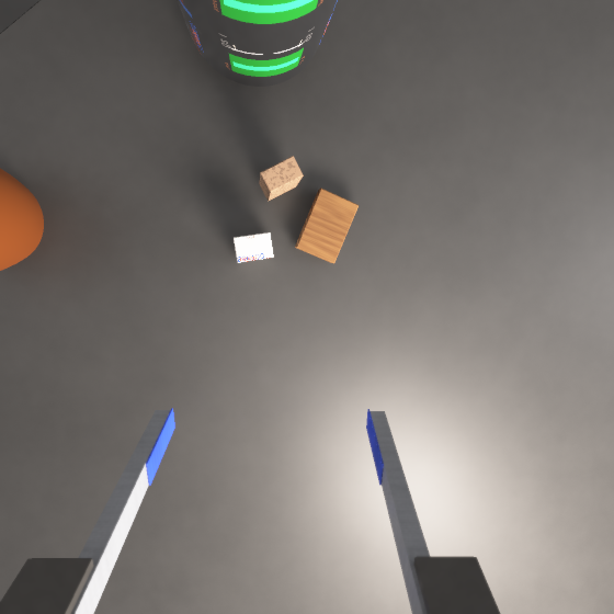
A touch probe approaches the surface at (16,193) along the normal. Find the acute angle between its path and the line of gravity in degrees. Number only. 83
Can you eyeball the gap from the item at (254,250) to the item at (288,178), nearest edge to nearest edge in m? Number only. 0.03
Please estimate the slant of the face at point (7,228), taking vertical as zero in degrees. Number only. 2
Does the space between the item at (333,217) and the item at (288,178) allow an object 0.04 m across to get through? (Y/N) N.
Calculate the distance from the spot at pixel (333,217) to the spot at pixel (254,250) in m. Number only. 0.08
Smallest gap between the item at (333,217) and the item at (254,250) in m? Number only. 0.02
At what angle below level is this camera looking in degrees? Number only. 80
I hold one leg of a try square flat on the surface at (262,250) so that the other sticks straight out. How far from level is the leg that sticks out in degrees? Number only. 90
